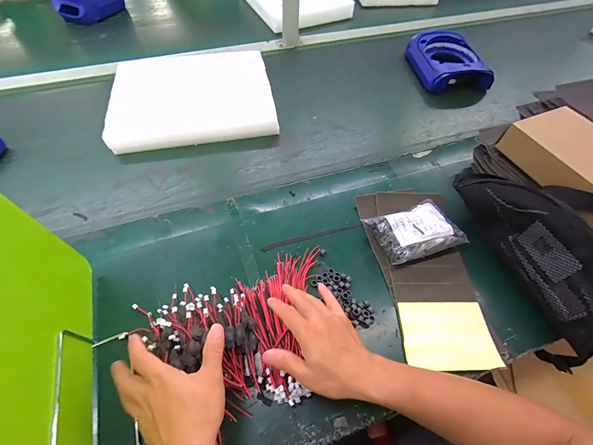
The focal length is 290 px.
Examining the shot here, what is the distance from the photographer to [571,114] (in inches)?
19.68

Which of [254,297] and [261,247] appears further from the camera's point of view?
[261,247]

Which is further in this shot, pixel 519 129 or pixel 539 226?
pixel 519 129

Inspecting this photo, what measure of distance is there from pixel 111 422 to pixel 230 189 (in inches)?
15.09

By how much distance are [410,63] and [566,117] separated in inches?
16.41

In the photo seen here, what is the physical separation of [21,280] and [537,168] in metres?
0.719

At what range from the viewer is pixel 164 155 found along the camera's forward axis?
60.3 centimetres

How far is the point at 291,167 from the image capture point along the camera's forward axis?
1.963 feet

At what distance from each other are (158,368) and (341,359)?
0.194m

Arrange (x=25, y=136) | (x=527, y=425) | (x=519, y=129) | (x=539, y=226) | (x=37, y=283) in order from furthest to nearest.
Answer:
(x=25, y=136), (x=519, y=129), (x=539, y=226), (x=37, y=283), (x=527, y=425)

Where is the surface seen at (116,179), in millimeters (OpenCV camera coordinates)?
(-353, -85, 568)

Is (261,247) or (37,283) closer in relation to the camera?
(37,283)

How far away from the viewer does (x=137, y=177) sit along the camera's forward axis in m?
0.571

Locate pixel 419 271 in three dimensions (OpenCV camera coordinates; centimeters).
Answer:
(19.8, 7.8, 46.3)

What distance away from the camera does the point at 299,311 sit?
359 mm

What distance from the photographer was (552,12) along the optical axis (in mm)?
853

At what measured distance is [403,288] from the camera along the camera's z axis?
1.450 feet

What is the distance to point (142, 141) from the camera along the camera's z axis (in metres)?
0.593

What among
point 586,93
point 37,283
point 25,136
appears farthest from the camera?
point 25,136

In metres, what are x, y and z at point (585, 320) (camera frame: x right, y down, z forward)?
(0.389, 0.132, 0.388)

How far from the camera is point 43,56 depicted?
85.4cm

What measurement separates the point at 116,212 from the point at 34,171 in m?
0.210

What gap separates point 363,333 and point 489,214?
27.9 cm
